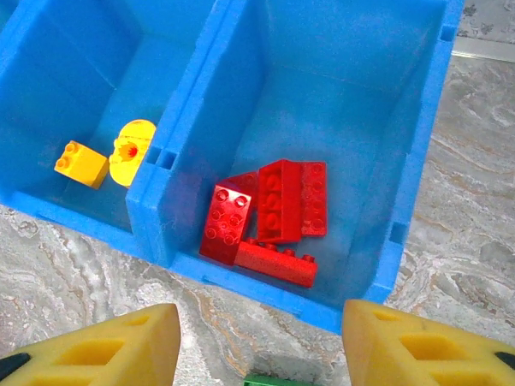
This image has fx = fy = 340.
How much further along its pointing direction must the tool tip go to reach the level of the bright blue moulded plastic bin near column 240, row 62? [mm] Roughly 211 mm.
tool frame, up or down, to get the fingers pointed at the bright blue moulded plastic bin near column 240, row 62 Up.
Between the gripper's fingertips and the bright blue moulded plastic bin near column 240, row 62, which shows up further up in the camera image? The bright blue moulded plastic bin near column 240, row 62.
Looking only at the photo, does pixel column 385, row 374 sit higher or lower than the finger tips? Lower.
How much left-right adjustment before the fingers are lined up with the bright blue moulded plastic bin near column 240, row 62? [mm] Left by 14 mm.
